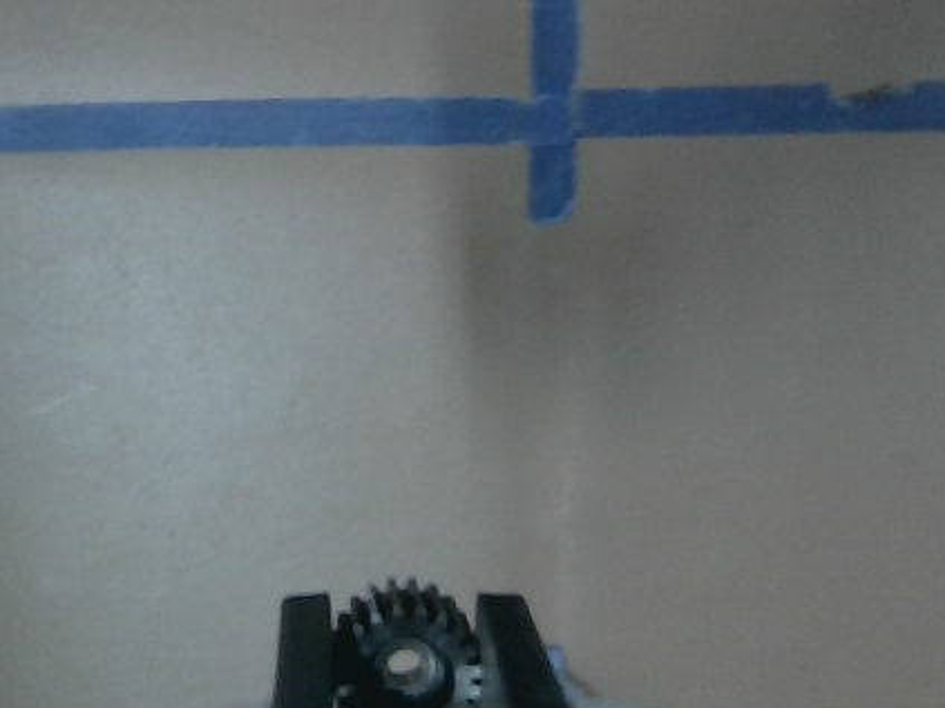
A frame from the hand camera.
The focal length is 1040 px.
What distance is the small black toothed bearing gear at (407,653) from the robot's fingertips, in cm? 0.4 cm.
